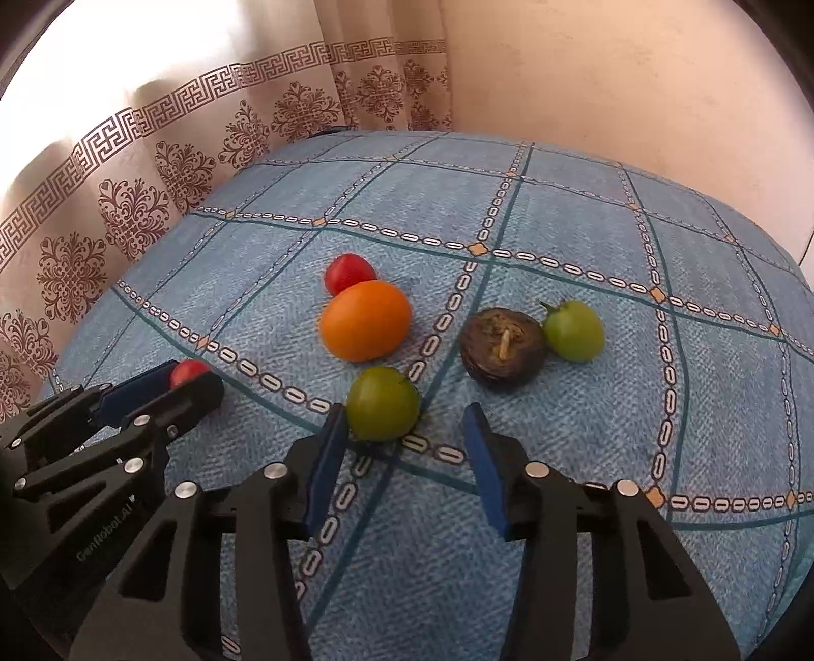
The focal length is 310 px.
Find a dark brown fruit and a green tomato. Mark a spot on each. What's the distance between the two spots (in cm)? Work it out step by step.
Dark brown fruit: pixel (504, 349), depth ~ 11.9 cm
Green tomato: pixel (383, 404), depth ~ 11.1 cm
Gap across the image ~ 5.1 cm
Depth gap = 11.9 - 11.1 = 0.8 cm
Distance = sqrt(gap across the image**2 + depth gap**2) = sqrt(5.1**2 + 0.8**2) = 5.2 cm
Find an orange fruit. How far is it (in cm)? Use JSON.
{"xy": [365, 321], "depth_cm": 13.3}
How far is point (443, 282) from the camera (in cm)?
17.6
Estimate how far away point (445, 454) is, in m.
0.117
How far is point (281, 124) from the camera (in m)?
0.454
